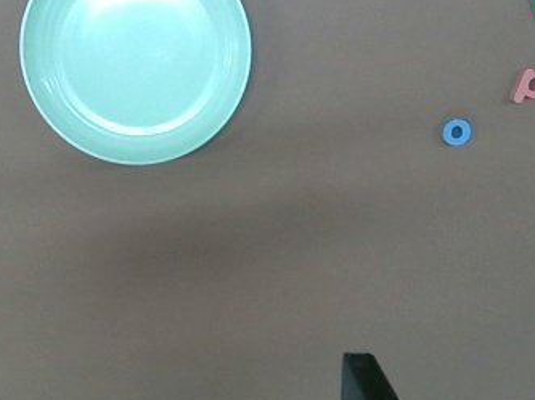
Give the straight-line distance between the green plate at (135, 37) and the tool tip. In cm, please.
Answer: 41.2
